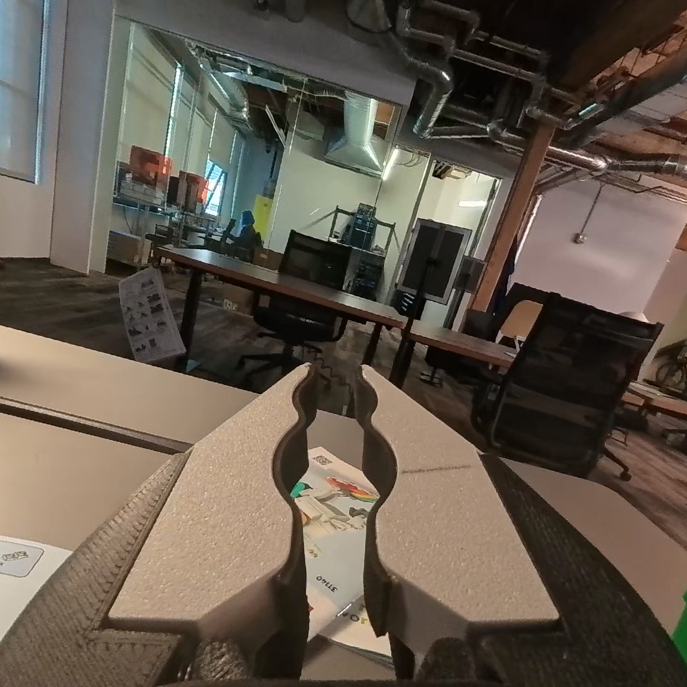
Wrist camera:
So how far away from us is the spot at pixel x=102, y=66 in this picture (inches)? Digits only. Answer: 181.7
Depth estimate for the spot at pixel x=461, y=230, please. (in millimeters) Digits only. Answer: 1916
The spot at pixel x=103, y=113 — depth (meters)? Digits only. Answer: 4.721
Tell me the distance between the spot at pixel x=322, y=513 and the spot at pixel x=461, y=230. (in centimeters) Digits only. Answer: 179.8
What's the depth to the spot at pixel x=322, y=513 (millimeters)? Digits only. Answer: 275
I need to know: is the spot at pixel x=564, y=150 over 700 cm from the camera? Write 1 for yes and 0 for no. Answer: 0
